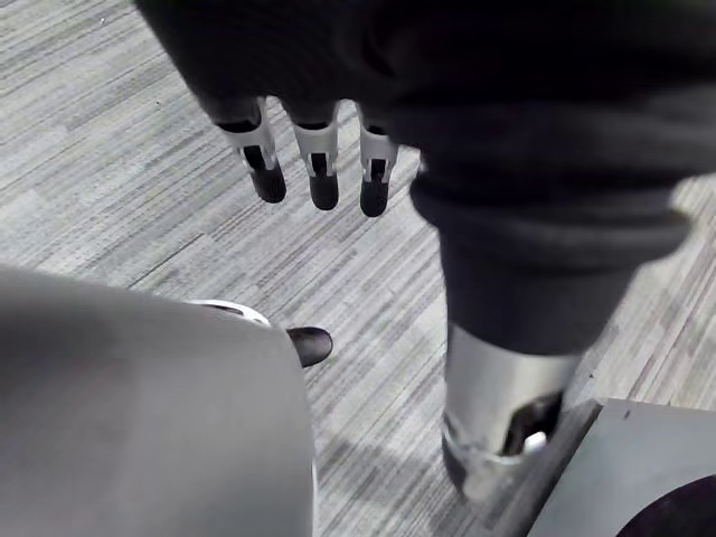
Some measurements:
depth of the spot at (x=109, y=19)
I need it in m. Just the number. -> 0.612
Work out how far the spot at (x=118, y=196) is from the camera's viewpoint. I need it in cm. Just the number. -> 55.4
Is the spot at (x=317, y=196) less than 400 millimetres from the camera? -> yep
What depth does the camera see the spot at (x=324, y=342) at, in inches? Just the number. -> 23.0
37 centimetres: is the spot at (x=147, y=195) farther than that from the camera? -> yep
